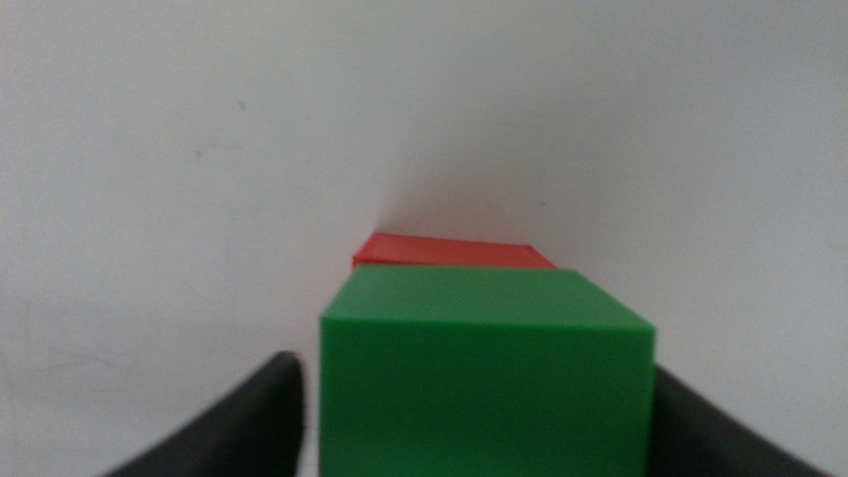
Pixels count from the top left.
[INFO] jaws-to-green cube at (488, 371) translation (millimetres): right by 4, up by 23, back by 24
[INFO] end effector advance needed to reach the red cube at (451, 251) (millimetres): 59
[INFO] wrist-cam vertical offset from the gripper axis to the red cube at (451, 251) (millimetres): up by 10
